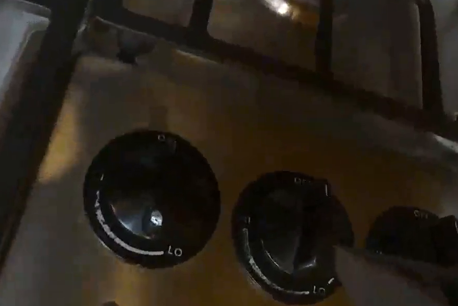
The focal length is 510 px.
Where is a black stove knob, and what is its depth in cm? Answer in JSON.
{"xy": [152, 192], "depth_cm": 23.7}
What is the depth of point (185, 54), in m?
0.266
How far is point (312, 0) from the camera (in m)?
0.323
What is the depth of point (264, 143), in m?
0.275
